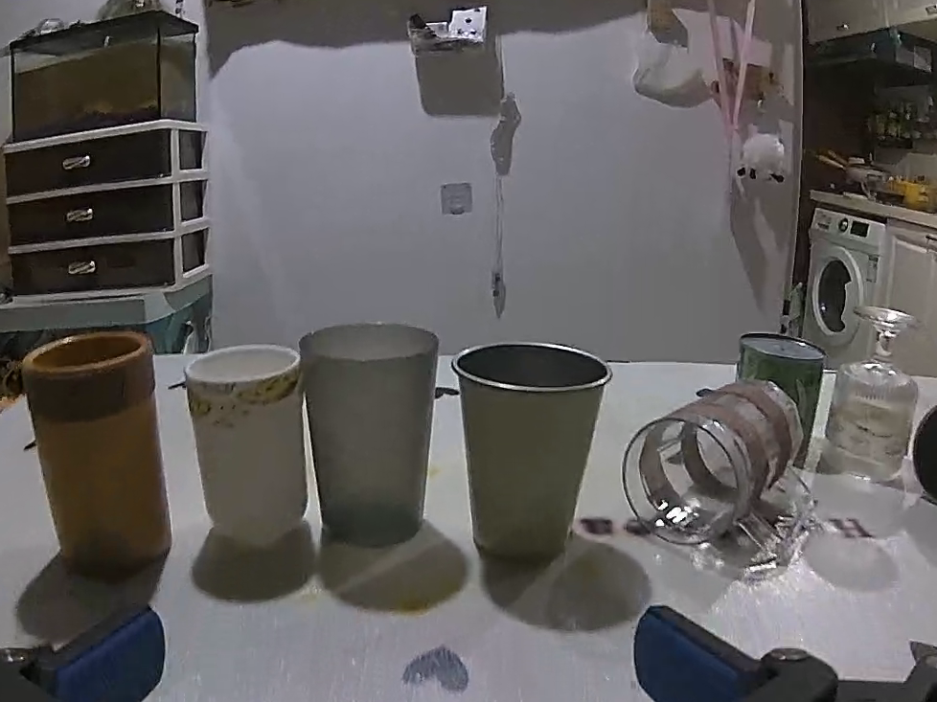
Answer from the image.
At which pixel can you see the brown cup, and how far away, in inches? (x=100, y=450), 12.9 inches
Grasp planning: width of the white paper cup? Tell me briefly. Roughly 2.2 inches.
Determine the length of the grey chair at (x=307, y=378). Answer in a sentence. I can't find the grey chair in this picture.
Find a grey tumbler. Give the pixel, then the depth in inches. (x=368, y=431), 14.1 inches
